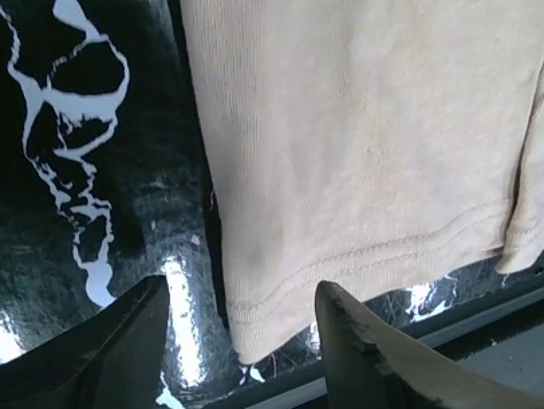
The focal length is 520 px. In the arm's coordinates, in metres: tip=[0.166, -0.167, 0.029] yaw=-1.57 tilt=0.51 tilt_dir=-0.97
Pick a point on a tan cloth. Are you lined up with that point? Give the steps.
Tan cloth: at (370, 36)
Going straight down, the gripper lands at: (223, 264)
Gap right in the image ≈ 0.046 m
Gap up in the image ≈ 0.062 m
Image right, in the arm's axes = (cos(yaw), sin(yaw)) = (cos(-1.57), sin(-1.57)) = (0.001, -1.000)
Image up, in the arm's axes = (-sin(yaw), cos(yaw)) = (1.000, 0.001)
Move = gap right × image right + gap up × image up = 0.046 × (0.001, -1.000) + 0.062 × (1.000, 0.001) = (0.062, -0.046) m
Target = tip + move = (0.166, -0.167) + (0.062, -0.046) = (0.228, -0.213) m
Distance to move = √(0.062² + (-0.046)²) = 0.077 m
Lined up (within 0.02 m)? 0.077 ≥ 0.02, so no
